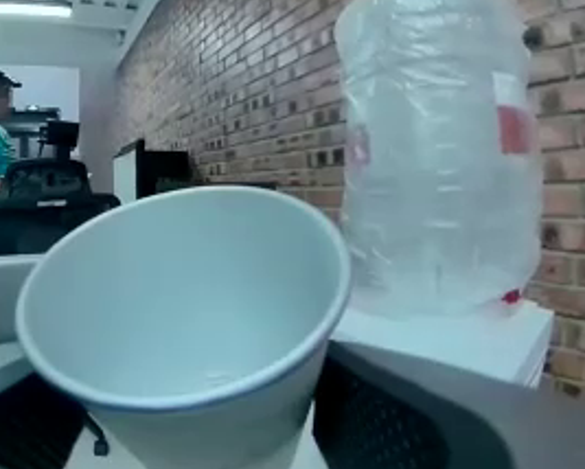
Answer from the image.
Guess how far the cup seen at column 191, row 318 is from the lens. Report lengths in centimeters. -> Depth: 9.7 cm.
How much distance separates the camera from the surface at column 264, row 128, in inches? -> Close to 46.3 in.
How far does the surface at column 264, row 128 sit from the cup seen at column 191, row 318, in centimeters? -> It's about 115.6 cm.
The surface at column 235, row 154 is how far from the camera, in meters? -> About 1.337 m.
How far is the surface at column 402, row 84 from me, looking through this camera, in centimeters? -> About 36.6 cm.
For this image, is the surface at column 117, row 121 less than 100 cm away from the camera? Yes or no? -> No.
